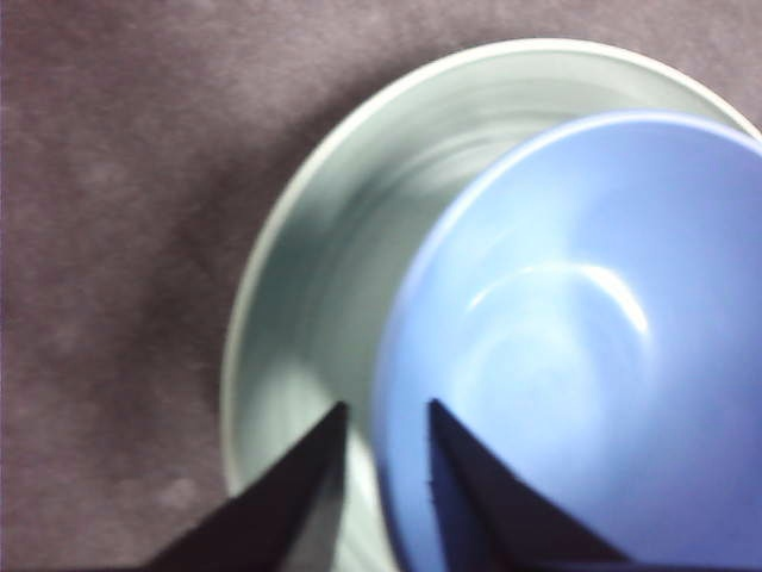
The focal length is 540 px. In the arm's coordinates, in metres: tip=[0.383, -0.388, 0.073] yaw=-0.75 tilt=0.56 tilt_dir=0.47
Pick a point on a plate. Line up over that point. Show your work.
Plate: at (348, 225)
Going straight down, the gripper lands at: (394, 416)
Gap right in the image ≈ -0.008 m
Gap up in the image ≈ 0.053 m
Image right, in the arm's axes = (cos(yaw), sin(yaw)) = (cos(-0.75), sin(-0.75)) = (0.732, -0.682)
Image up, in the arm's axes = (-sin(yaw), cos(yaw)) = (0.682, 0.732)
Move = gap right · image right + gap up · image up = -0.008 · (0.732, -0.682) + 0.053 · (0.682, 0.732) = (0.030, 0.044) m
New position = tip + move = (0.383, -0.388) + (0.030, 0.044) = (0.413, -0.344) m
Distance to move = √(0.030² + 0.044²) = 0.053 m
Lined up before moving (within 0.02 m)? 0.053 ≥ 0.02, so no
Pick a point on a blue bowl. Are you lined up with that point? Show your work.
Blue bowl: at (578, 306)
Going straight down, the gripper lands at: (394, 416)
Gap right in the image ≈ 0.061 m
Gap up in the image ≈ 0.030 m
Image right, in the arm's axes = (cos(yaw), sin(yaw)) = (cos(-0.75), sin(-0.75)) = (0.732, -0.682)
Image up, in the arm's axes = (-sin(yaw), cos(yaw)) = (0.682, 0.732)
Move = gap right · image right + gap up · image up = 0.061 · (0.732, -0.682) + 0.030 · (0.682, 0.732) = (0.065, -0.020) m
New position = tip + move = (0.383, -0.388) + (0.065, -0.020) = (0.448, -0.408) m
Distance to move = √(0.065² + (-0.020)²) = 0.068 m
Lined up (within 0.02 m)? 0.068 ≥ 0.02, so no
